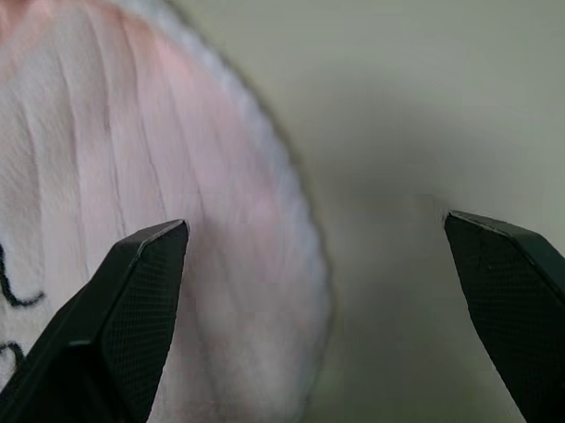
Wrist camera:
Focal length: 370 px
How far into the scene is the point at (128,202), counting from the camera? 10.9 centimeters
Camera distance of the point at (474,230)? 8.5 centimeters
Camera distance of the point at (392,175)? 11.6 centimeters
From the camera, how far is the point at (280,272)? 10.1 centimeters
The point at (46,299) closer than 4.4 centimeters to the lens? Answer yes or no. No
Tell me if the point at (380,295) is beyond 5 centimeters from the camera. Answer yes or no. Yes
